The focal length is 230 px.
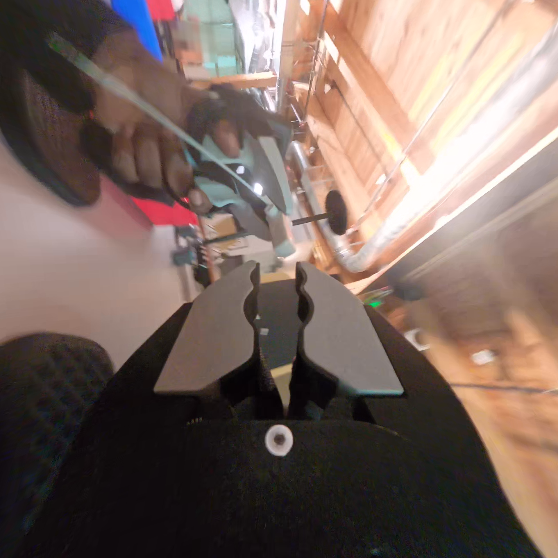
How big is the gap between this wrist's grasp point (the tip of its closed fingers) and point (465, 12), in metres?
3.503

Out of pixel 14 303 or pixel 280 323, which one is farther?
pixel 280 323

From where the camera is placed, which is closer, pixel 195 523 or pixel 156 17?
pixel 195 523

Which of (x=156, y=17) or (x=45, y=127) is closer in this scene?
(x=45, y=127)

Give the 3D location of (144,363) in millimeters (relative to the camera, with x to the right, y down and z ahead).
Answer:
(-41, 25, 70)

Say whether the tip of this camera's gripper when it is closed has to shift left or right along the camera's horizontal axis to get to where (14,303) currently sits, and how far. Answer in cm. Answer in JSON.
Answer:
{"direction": "left", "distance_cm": 20.1}

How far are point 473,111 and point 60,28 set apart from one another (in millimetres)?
3215

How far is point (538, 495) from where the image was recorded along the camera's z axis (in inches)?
101.52

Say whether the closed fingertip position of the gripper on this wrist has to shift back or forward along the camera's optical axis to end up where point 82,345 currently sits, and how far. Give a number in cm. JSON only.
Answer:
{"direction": "forward", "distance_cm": 6.7}

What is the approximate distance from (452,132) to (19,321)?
342.6cm

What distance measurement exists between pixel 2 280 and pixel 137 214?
14.36 inches

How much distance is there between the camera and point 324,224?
4.164 metres

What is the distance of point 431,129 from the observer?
2675mm

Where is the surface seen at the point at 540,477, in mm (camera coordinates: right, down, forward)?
(2804, 2133, 2514)

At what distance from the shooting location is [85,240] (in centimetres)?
28.7

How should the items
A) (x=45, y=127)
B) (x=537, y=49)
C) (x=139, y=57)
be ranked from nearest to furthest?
(x=139, y=57)
(x=45, y=127)
(x=537, y=49)

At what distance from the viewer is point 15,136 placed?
0.681 ft

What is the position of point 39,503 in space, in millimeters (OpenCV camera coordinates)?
(-143, 134, 140)

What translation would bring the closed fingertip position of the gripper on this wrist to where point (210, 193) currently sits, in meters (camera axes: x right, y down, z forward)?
(-0.056, -0.062, 0.047)

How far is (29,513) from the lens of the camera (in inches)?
5.24

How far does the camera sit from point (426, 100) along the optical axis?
2646 mm

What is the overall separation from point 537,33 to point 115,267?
266.6 centimetres

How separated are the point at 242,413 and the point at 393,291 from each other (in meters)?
3.372

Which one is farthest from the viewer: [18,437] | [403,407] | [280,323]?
[280,323]

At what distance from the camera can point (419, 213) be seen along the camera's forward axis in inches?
88.61

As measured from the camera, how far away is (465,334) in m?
2.938

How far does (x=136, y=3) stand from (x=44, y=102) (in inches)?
46.33
